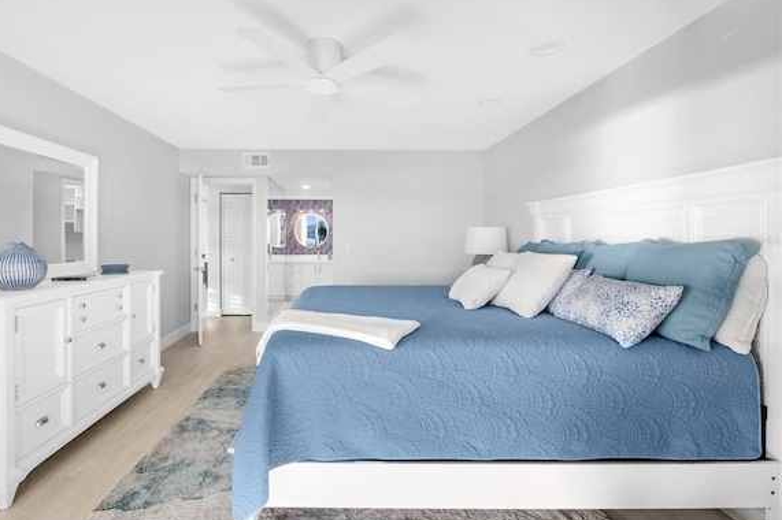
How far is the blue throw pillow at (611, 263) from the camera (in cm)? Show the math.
Edges: (576, 266), (639, 243)
Actual size ≈ 38.4 cm
Size in the image = √((639 - 576)² + (266 - 243)²) = 67 px
Focal length ≈ 370 px
Distance = focal length · actual size / size in the image = 370 · 38.4 / 67 = 212.1 cm
